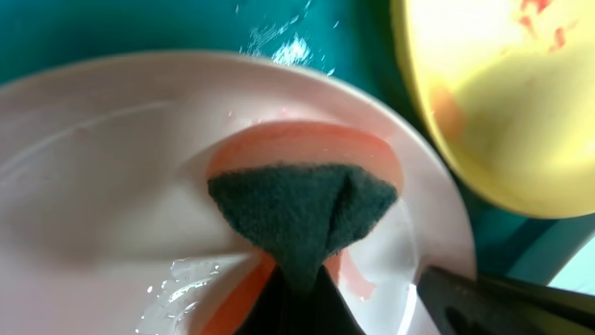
more distant: the yellow-green plate at (510, 110) or the point at (304, 277): the yellow-green plate at (510, 110)
more remote of the point at (147, 132) and the point at (548, 117): the point at (548, 117)
the yellow-green plate at (510, 110) → the dark green sponge at (298, 212) length: 9.4 centimetres
the dark green sponge at (298, 212) compared to the point at (539, 272), nearer: the dark green sponge at (298, 212)
nearer to lens (the point at (146, 276) / the point at (136, 59)): the point at (136, 59)
the white plate at (96, 188) z distance from camera: 9.3 centimetres
sensor-to-point at (289, 98) distance: 9.5 centimetres
measured distance the point at (548, 117) to the white plate at (96, 188): 16.7 centimetres
